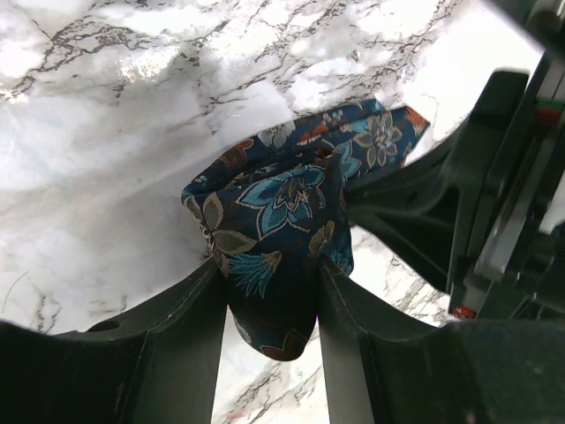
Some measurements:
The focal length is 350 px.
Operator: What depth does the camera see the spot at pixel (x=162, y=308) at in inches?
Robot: Estimated at 3 inches.
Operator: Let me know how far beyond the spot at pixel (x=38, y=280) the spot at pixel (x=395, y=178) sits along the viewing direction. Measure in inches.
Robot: Roughly 1 inch farther from the camera.
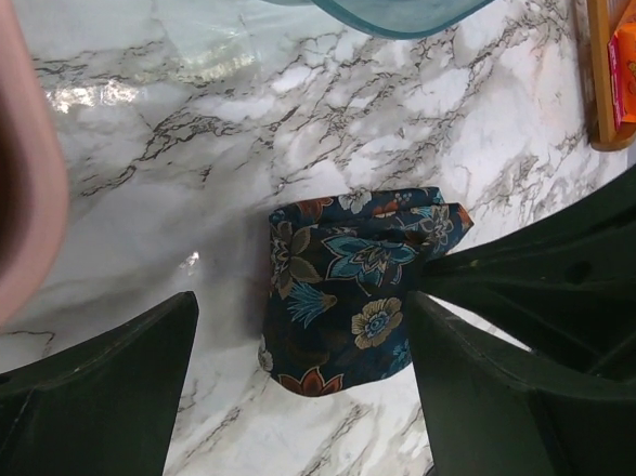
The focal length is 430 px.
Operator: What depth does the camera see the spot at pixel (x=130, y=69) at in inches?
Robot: Estimated at 6 inches.
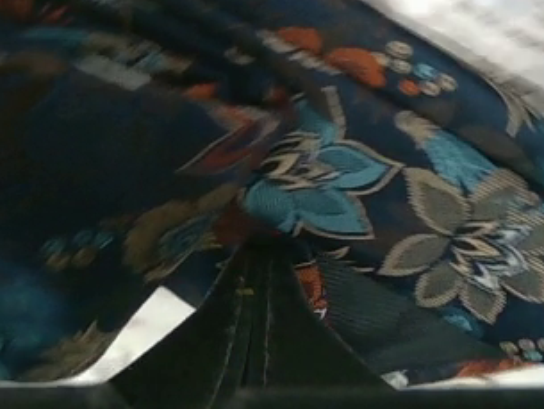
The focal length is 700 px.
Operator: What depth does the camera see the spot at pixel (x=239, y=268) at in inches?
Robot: Estimated at 5 inches.
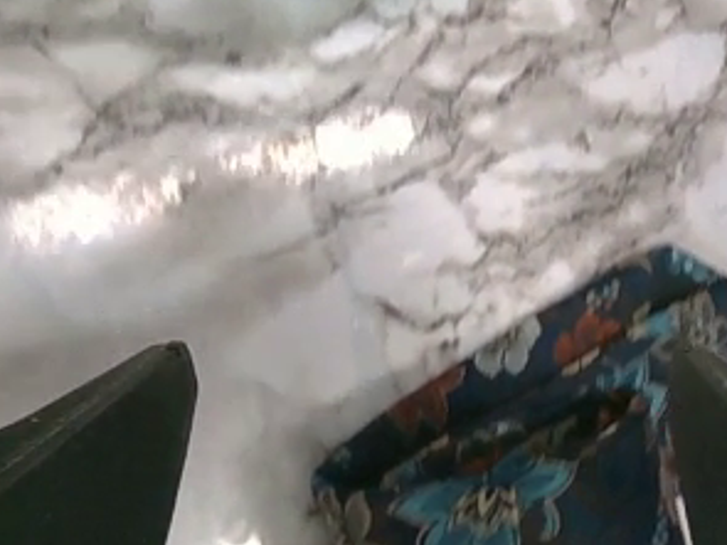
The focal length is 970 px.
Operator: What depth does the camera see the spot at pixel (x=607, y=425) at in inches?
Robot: Estimated at 9 inches.
